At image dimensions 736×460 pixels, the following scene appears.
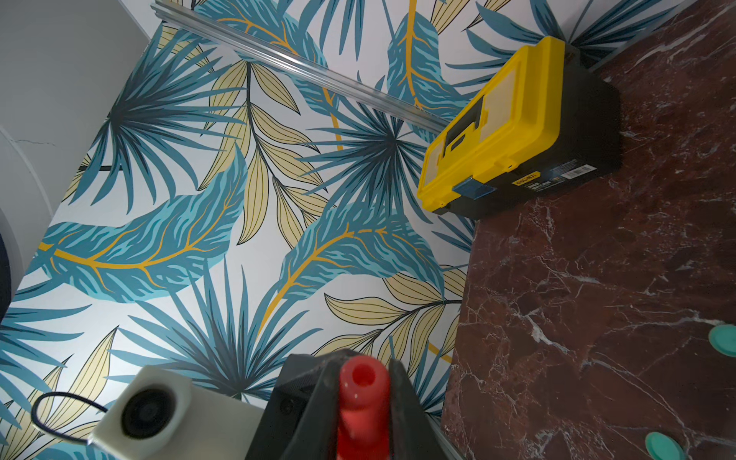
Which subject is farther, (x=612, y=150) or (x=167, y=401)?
(x=612, y=150)

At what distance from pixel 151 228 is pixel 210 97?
32.8 centimetres

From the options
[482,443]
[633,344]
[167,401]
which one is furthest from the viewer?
[482,443]

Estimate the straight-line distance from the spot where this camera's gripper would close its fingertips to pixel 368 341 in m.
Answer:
0.61

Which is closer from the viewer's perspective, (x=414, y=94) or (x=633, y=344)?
(x=633, y=344)

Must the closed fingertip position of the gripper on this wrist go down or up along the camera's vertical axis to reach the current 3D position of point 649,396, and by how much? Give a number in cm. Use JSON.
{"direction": "down", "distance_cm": 12.6}

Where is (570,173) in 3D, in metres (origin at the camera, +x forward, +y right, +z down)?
(0.410, 0.334, -0.078)

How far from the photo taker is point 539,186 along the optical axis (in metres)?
0.46

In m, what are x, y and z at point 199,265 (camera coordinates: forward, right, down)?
(0.593, -0.373, 0.083)

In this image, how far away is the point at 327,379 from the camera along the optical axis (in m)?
0.08

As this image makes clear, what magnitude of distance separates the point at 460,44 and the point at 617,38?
0.855ft

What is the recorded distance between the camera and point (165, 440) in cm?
13.0

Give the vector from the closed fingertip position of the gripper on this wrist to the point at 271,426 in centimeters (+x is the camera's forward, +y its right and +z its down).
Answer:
(5.0, -5.2, 5.5)

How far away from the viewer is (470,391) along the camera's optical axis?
21.28 inches

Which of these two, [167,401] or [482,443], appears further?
[482,443]

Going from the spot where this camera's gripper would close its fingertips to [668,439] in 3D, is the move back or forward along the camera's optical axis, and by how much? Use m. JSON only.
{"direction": "forward", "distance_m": 0.167}

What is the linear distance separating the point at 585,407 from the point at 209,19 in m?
1.03

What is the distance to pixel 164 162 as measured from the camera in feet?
1.98

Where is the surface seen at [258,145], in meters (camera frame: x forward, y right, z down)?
(0.661, -0.264, -0.192)

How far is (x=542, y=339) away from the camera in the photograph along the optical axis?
423mm

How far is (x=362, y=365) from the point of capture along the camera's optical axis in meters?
0.09

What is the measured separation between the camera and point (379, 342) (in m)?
0.67

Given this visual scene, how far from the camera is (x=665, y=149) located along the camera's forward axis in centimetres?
33.5

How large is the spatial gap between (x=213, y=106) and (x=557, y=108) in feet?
2.36

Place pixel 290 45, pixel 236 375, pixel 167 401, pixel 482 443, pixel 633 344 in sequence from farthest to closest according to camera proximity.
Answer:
1. pixel 290 45
2. pixel 236 375
3. pixel 482 443
4. pixel 633 344
5. pixel 167 401

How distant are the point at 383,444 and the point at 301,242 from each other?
595mm

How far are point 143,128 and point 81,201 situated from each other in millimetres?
194
